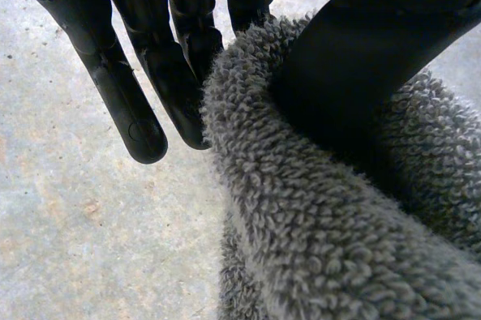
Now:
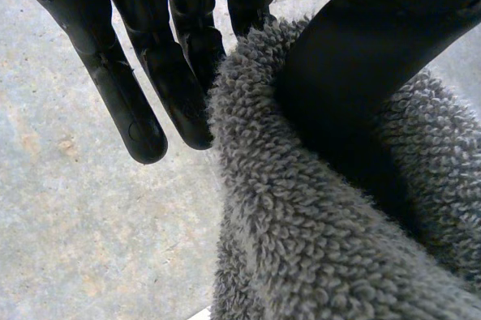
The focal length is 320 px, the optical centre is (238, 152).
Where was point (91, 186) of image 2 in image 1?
[115, 251]
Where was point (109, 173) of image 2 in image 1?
[133, 236]
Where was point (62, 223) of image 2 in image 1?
[87, 291]
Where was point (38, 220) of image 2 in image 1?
[62, 290]
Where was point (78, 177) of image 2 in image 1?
[102, 242]
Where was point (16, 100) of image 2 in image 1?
[44, 167]
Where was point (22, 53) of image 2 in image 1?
[50, 122]
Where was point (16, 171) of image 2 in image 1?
[42, 239]
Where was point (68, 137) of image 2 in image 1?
[93, 201]
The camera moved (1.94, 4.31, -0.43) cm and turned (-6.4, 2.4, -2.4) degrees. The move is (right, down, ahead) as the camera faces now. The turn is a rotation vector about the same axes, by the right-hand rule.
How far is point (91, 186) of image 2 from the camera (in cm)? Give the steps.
Same point in image 1: (115, 251)
Lens distortion: small
With the camera's turn undone = (115, 251) rotated by (6.4, -2.4, 2.4) degrees = (100, 209)
Parallax in y = 209 - 186 = 23 px
Pixels from centre = 209 - 152 = 57 px
Depth = (focal length × move down - pixels from centre × move ahead) / parallax = (320 × 4.31 - 57 × (-0.43)) / 23 = (1379.2 - (-24.51)) / 23 = 1403.71 / 23 = 61.0 cm
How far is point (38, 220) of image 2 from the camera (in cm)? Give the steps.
Same point in image 1: (62, 290)
Lens distortion: small
With the camera's turn undone = (62, 290) rotated by (6.4, -2.4, 2.4) degrees = (47, 245)
Parallax in y = 245 - 220 = 25 px
Pixels from centre = 245 - 152 = 93 px
Depth = (focal length × move down - pixels from centre × move ahead) / parallax = (320 × 4.31 - 93 × (-0.43)) / 25 = (1379.2 - (-39.99)) / 25 = 1419.19 / 25 = 56.8 cm
